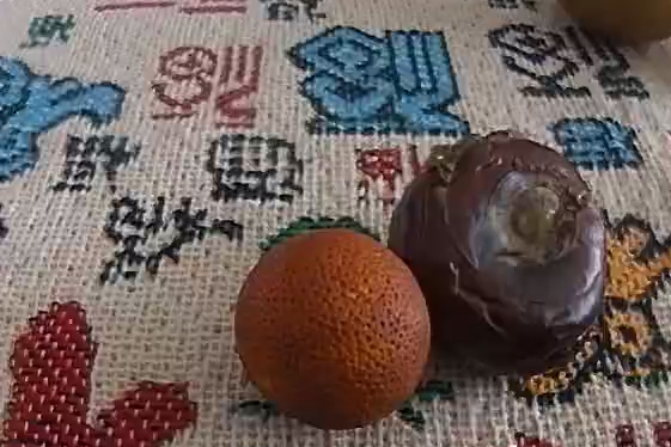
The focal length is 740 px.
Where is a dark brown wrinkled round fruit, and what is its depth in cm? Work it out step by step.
Position in the image: (498, 227)
Opposite edges: (455, 145), (559, 361)
Apparent span = sqrt((559 - 455)^2 + (361 - 145)^2) = 240 px
True span ≈ 4.2 cm
Depth = focal length * true span / apparent span = 740 * 4.2 / 240 = 12.9 cm
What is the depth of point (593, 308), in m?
0.121
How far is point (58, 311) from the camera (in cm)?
14.2
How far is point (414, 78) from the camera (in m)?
0.189
